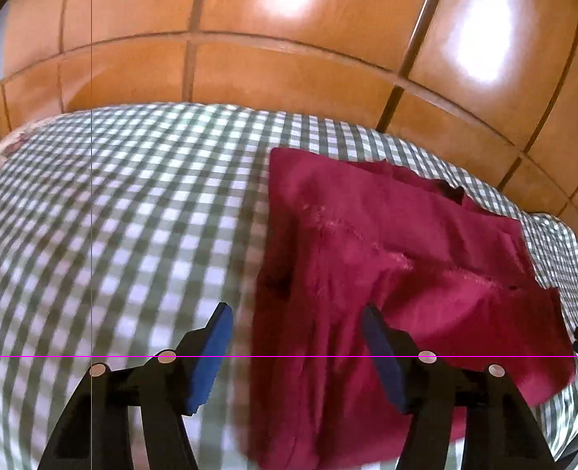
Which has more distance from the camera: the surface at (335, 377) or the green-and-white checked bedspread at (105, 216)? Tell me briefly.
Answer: The green-and-white checked bedspread at (105, 216), it's more distant.
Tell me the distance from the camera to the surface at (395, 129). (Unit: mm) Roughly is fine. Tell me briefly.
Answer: It's roughly 438 millimeters from the lens.
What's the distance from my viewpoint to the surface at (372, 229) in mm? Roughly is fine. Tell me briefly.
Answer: 216 millimeters.
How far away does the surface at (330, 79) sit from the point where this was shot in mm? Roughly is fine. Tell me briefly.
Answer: About 385 millimeters.
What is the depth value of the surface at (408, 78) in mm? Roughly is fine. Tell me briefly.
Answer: Estimated at 362 millimeters.
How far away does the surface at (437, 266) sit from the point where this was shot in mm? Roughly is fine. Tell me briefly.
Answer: I'd estimate 194 millimeters.
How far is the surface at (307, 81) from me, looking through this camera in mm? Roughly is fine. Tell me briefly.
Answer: 391 millimeters.
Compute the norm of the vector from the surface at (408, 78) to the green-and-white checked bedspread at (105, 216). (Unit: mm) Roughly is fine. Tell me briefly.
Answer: 504 millimeters or so.
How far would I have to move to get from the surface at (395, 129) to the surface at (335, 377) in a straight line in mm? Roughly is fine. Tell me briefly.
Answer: approx 460 millimeters
